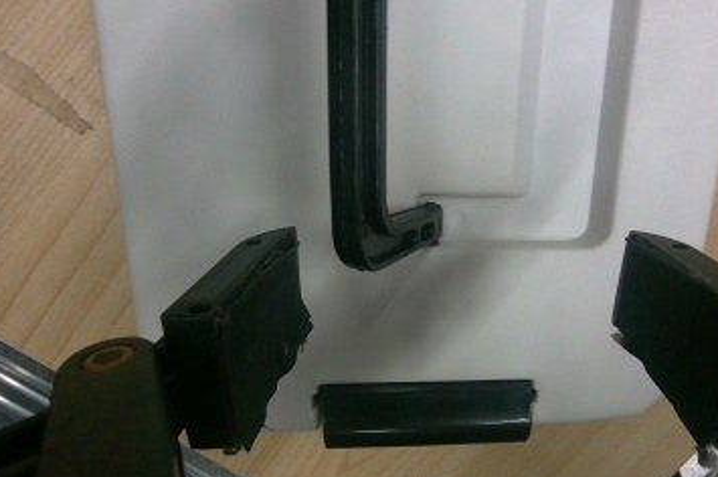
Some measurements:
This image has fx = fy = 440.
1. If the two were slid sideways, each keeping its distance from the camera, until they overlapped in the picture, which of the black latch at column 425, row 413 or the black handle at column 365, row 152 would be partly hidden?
the black latch
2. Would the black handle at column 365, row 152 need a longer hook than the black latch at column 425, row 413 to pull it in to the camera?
no
